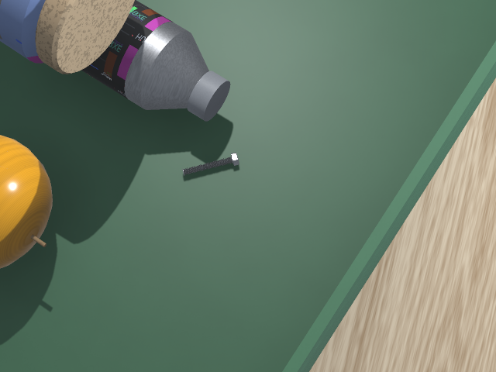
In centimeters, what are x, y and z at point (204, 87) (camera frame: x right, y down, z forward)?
(-2.7, -6.1, 51.7)

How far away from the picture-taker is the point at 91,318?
0.514 m

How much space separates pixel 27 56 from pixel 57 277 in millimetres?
143

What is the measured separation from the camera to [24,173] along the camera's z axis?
0.475 m

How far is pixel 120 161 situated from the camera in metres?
0.549

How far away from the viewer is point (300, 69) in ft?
1.866

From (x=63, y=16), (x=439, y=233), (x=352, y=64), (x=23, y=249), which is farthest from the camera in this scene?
(x=352, y=64)

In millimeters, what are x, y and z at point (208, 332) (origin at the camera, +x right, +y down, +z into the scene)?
(-25, 90, 510)

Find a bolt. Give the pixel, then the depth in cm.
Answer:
(213, 164), 54.1 cm

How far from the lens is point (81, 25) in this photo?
45.9 cm

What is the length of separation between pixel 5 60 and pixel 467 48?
32.2 centimetres

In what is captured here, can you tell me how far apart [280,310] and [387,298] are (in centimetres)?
6.8

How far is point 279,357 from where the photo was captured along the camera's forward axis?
50.3cm

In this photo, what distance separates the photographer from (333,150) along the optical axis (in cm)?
54.8

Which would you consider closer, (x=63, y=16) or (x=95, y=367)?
(x=63, y=16)

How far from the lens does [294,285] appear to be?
1.700 feet

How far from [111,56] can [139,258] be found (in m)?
0.129
